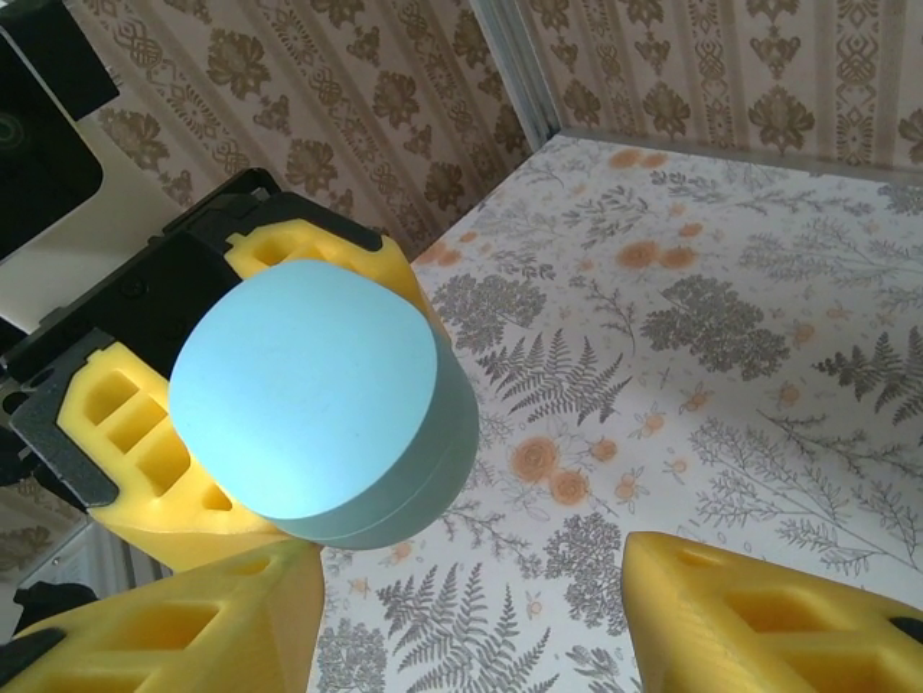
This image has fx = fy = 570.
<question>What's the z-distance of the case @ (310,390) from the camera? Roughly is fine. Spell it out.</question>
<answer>eighty-two millimetres</answer>
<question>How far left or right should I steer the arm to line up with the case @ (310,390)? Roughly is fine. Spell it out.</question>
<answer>left: twenty-four millimetres</answer>
